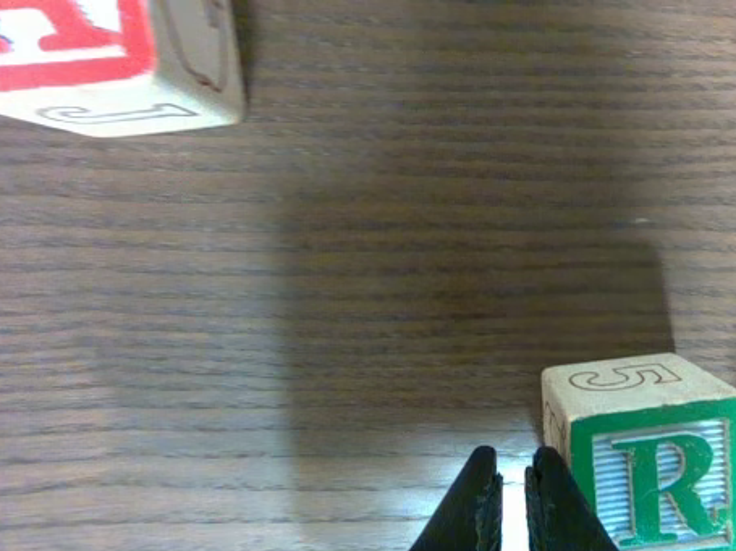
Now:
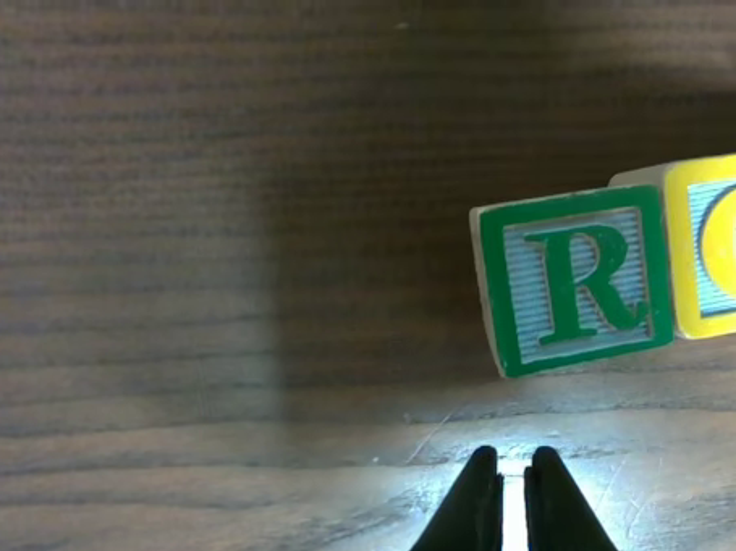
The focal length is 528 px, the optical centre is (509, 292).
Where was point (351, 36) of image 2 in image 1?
[596, 228]
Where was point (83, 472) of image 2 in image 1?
out of view
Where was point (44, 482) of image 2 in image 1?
out of view
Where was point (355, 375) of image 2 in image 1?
hidden
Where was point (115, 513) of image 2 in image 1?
out of view
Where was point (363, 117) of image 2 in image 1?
[598, 302]
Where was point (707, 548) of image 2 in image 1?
out of view
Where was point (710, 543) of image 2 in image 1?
out of view
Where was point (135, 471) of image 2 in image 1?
out of view
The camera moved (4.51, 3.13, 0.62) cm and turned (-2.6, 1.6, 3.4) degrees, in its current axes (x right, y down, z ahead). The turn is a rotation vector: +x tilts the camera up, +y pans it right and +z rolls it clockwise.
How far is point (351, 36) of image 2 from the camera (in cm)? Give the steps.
Same point in image 1: (596, 228)
Lens distortion: small
Corrected for the turn = (596, 228) rotated by (2.6, -1.6, -3.4) degrees = (577, 199)
Parallax in x = 577 - 351 = 226 px
Pixels from centre = 577 - 509 = 68 px
Depth = (focal length × move right - pixels from centre × move ahead) / parallax = (528 × 4.51 - 68 × 0.62) / 226 = (2381.28 - 42.16) / 226 = 2339.12 / 226 = 10.4 cm
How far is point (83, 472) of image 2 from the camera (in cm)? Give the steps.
Same point in image 1: out of view, so can't triangulate
Estimated depth ≈ 10.9 cm
